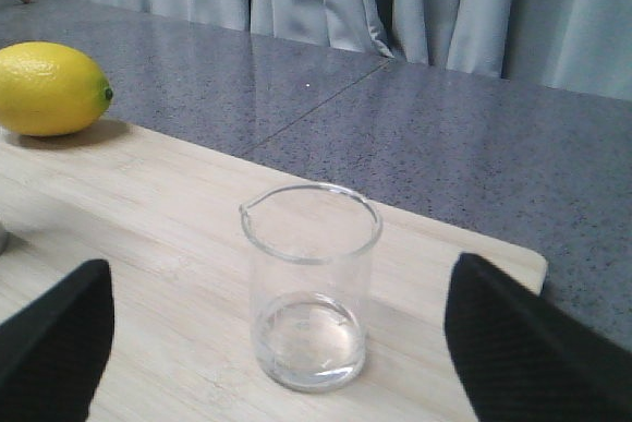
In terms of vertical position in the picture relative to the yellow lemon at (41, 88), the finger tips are further down.
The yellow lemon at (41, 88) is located 28 centimetres from the end effector's fingertips.
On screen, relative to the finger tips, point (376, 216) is higher.
